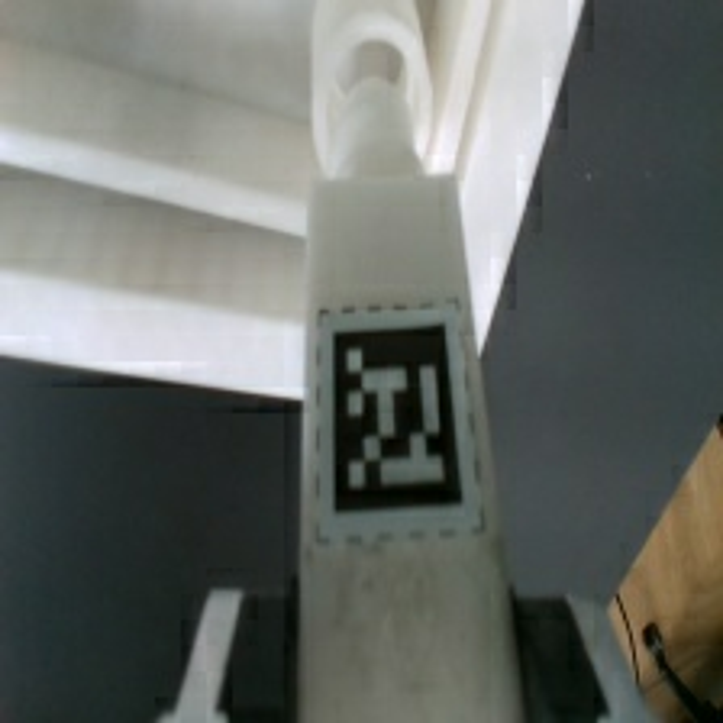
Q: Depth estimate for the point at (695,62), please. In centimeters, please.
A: about 17.1 cm
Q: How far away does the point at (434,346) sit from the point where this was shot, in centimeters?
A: about 8.0 cm
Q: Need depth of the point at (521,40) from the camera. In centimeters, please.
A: about 13.3 cm
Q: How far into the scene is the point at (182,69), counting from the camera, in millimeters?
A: about 157 mm
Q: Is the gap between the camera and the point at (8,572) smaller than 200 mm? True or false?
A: false
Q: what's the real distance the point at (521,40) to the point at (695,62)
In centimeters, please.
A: about 8.0 cm
